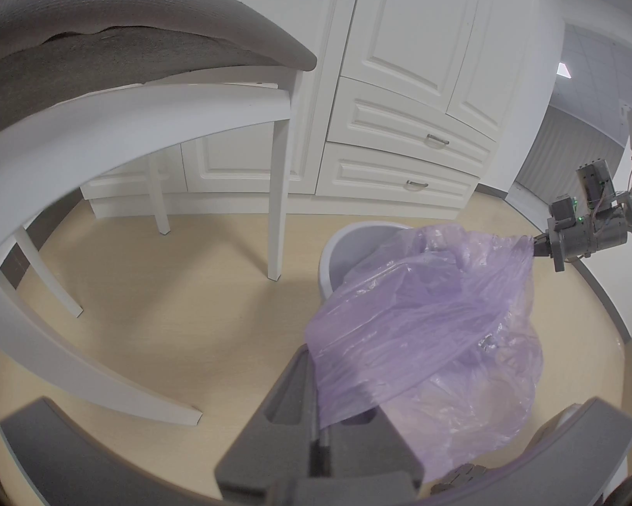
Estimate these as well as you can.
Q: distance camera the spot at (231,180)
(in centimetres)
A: Roughly 54.0 cm.
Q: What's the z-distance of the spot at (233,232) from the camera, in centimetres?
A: 57.0 cm from the camera.
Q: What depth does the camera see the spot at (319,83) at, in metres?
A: Around 0.406 m.
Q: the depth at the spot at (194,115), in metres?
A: Depth: 0.105 m.
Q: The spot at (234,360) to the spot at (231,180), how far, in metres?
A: About 0.468 m, straight-line.
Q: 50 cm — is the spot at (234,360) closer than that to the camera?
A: Yes.
